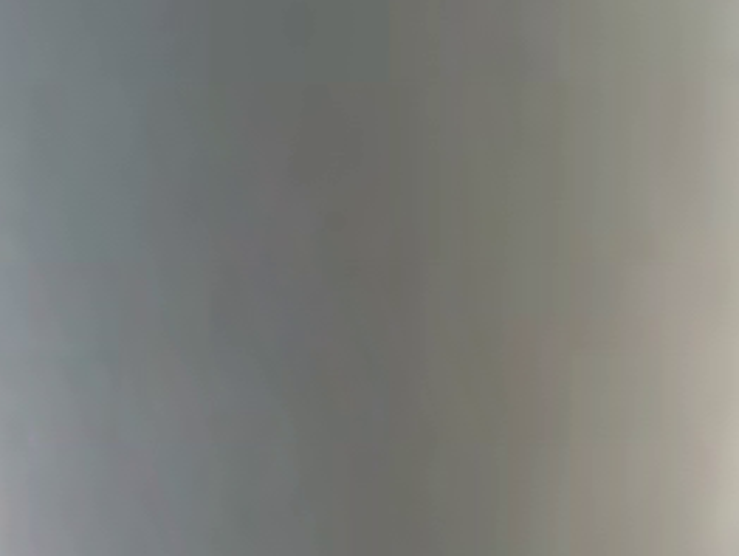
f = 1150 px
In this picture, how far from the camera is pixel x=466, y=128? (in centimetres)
5
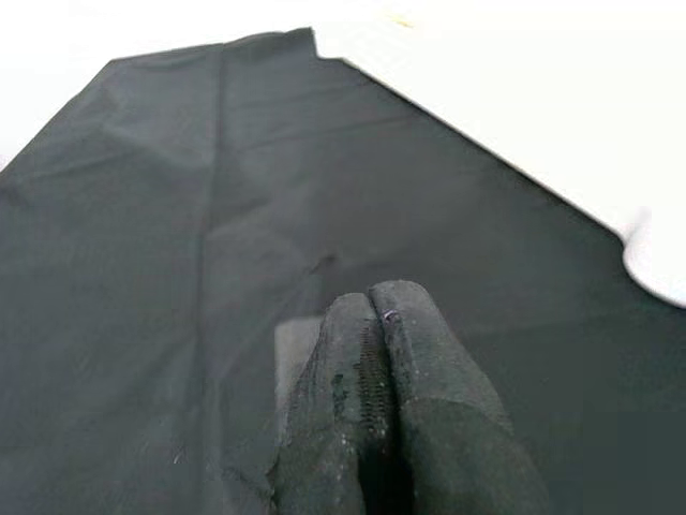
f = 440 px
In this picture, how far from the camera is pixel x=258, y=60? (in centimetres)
51
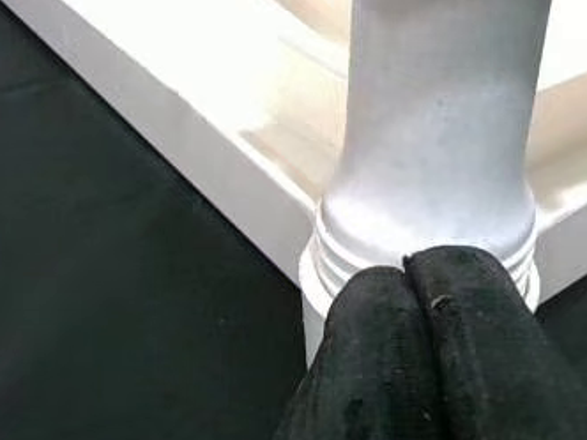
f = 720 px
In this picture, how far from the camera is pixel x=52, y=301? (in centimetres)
21
